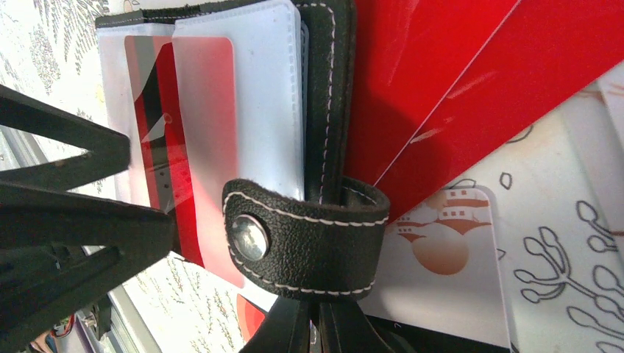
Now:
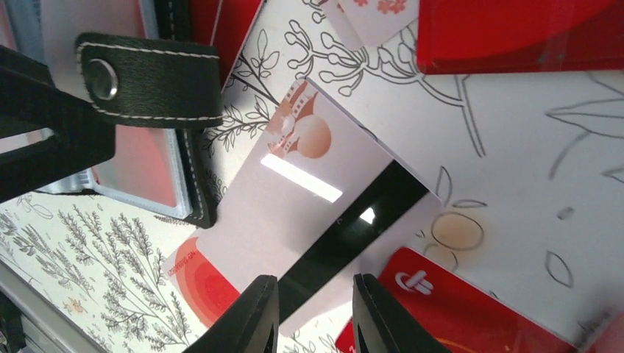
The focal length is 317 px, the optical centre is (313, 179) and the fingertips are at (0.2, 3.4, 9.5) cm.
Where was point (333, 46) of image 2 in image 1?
[613, 290]
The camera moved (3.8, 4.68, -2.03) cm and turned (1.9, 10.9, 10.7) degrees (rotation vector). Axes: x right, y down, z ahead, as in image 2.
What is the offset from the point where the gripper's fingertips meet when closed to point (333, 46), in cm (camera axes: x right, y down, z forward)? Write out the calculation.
Match in image 1: (613, 290)
Lens distortion: small
With the camera's turn undone = (613, 290) rotated by (-1.9, -10.9, -10.7) degrees = (530, 240)
Parallax in x = 530 - 333 = 197 px
Pixels from centre = 530 - 313 = 217 px
Depth = (focal length * move right - pixels from centre * move ahead) / parallax = (317 * 3.8 - 217 * (-2.03)) / 197 = (1204.6 - (-440.51)) / 197 = 1645.11 / 197 = 8.4 cm
Right of the camera = (x - centre x) * depth / focal length = (333 - 313) * 8.4 / 317 = 0.5 cm
Down from the camera = (y - centre y) * depth / focal length = (46 - 179) * 8.4 / 317 = -3.5 cm
From the fingertips = (right, down, depth) - fingertips = (0.5, -3.5, 8.4) - (0.2, 3.4, 9.5) = (0.3, -6.9, -1.1) cm
Between the fingers? no
